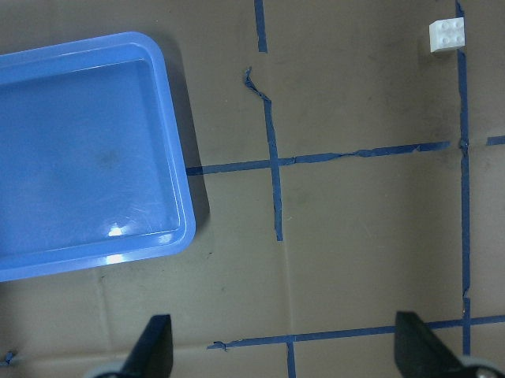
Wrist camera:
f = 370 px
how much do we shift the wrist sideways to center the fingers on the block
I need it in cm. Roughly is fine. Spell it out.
right by twenty-one centimetres

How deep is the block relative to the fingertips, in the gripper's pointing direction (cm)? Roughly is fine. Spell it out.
twenty-eight centimetres

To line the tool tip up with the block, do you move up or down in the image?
up

